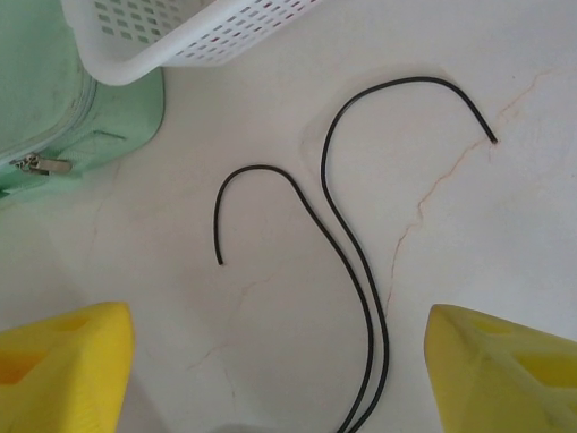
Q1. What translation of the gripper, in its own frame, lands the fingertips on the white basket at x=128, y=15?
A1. left by 4.2 in, then up by 1.0 in, then forward by 10.3 in

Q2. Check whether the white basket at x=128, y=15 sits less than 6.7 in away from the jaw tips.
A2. no

